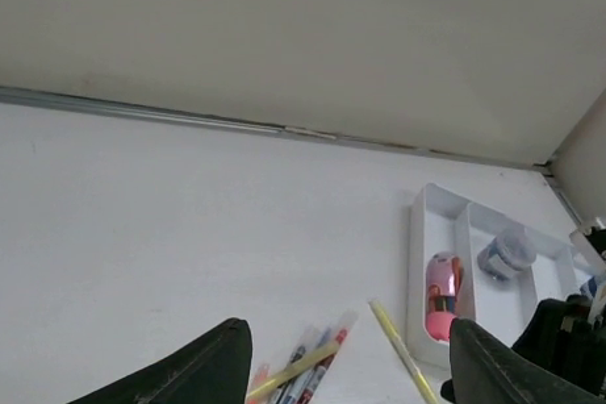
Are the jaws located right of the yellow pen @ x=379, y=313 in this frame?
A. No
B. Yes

A

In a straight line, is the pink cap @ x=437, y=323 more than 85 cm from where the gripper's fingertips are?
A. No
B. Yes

A

